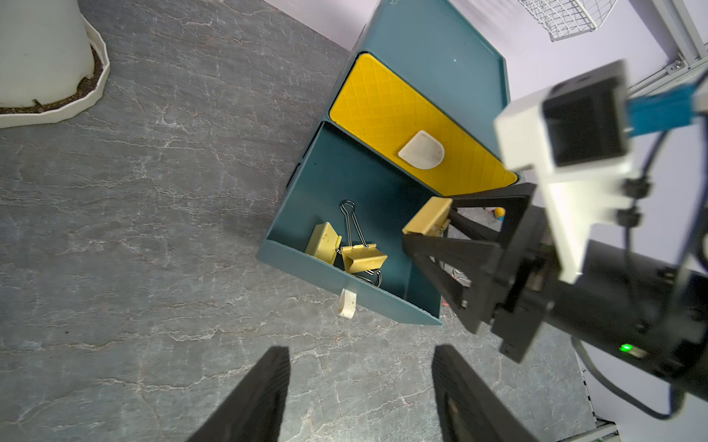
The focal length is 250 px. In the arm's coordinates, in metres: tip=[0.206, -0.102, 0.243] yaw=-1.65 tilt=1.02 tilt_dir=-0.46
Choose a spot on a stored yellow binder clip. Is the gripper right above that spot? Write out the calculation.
Stored yellow binder clip: pixel (362, 258)
Spot straight below the gripper: (250, 349)
Offset right in the image ≈ 0.093 m
Offset up in the image ≈ 0.089 m
Image right, in the arm's axes = (cos(yaw), sin(yaw)) = (cos(-1.65), sin(-1.65)) = (-0.079, -0.997)
Image up, in the arm's axes = (-sin(yaw), cos(yaw)) = (0.997, -0.079)
Move = offset right × image right + offset up × image up = 0.093 × (-0.079, -0.997) + 0.089 × (0.997, -0.079) = (0.081, -0.100) m
New position = tip + move = (0.206, -0.102) + (0.081, -0.100) = (0.287, -0.202) m
Distance to move = √(0.081² + (-0.100)²) = 0.129 m
Lined up (within 0.02 m)? 0.129 ≥ 0.02, so no
